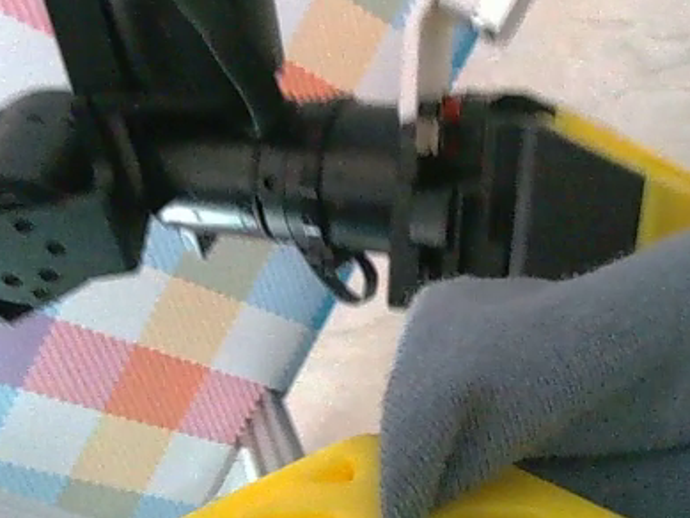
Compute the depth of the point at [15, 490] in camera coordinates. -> 31.5 inches.
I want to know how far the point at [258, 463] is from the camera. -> 30.6 inches.
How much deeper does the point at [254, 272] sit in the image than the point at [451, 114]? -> 22.7 inches.
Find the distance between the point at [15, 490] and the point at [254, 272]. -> 13.8 inches.
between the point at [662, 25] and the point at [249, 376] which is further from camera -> The point at [249, 376].
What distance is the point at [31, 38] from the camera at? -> 25.2 inches.
